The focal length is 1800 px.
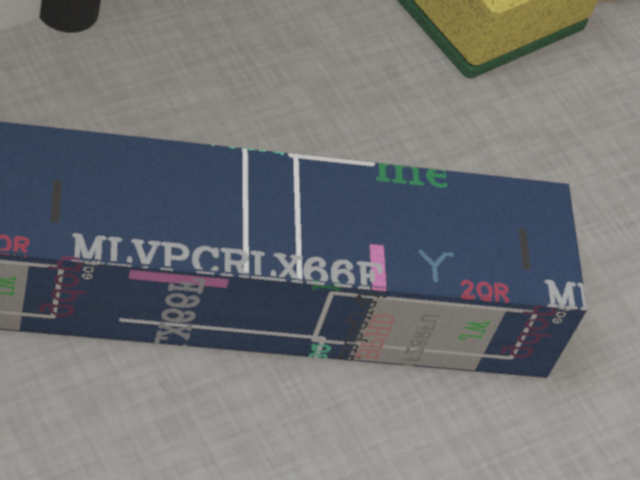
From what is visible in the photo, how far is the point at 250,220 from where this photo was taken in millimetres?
508

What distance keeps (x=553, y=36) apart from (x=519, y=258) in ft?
0.435

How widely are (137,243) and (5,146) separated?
0.157 feet

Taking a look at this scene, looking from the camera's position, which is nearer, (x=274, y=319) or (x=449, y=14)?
(x=274, y=319)

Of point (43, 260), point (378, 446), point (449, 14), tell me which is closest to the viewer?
point (43, 260)

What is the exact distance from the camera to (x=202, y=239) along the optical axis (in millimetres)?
501

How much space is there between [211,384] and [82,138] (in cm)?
8.0

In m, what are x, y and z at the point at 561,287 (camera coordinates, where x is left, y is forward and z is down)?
(-0.069, 0.518, 0.014)

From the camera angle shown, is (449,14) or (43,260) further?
(449,14)

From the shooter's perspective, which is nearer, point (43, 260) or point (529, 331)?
point (43, 260)

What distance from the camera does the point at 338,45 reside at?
0.609 metres

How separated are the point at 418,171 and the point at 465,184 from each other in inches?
0.57

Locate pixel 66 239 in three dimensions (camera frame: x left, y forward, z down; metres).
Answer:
(0.069, 0.491, 0.000)

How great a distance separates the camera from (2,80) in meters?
0.570

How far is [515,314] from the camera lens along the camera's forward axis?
516 mm

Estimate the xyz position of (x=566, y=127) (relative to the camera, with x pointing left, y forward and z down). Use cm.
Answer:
(-8.3, 60.9, -3.8)

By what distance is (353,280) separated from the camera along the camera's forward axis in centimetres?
50.3

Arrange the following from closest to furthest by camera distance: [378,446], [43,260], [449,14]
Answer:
[43,260]
[378,446]
[449,14]

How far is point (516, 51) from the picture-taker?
61.8cm

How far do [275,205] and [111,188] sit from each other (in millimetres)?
47

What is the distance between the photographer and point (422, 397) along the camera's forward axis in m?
0.532

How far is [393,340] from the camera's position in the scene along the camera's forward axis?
1.724 feet

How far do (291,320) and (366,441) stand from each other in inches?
1.63
